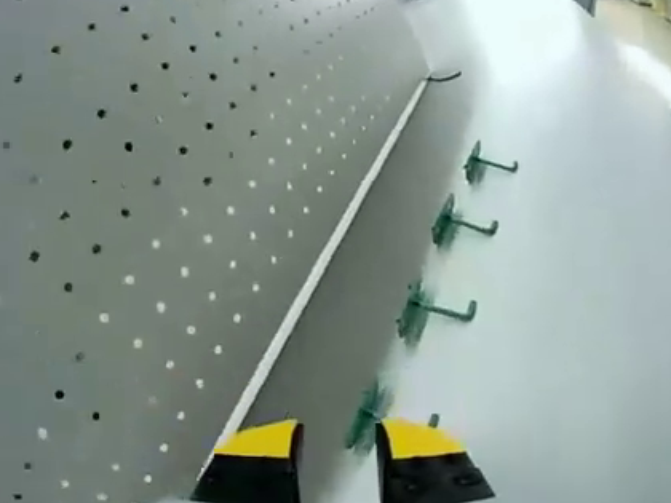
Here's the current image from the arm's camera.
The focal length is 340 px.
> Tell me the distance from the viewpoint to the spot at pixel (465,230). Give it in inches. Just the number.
9.6
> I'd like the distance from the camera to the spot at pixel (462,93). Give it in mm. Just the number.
405
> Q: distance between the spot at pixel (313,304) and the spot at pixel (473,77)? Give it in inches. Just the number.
16.3
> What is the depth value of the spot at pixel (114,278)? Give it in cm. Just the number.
15.1
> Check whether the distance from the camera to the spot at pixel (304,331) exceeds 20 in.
no
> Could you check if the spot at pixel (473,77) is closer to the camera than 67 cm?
yes
